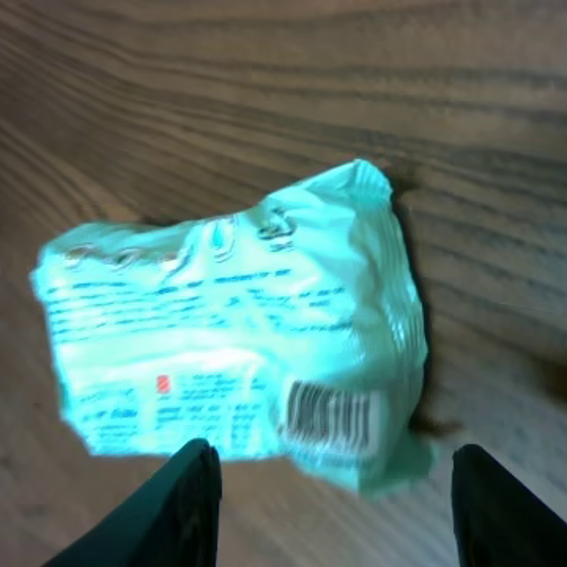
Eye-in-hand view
To line the white barcode sticker located at (329, 416) up vertically with the green packet located at (235, 320) in the picture, must the white barcode sticker located at (329, 416) slide to the left?
Answer:
Yes.
If the white barcode sticker located at (329, 416) were spun around to face directly toward the green packet located at (235, 320), which side of the picture would it be facing, left or right?
Answer:
Left.
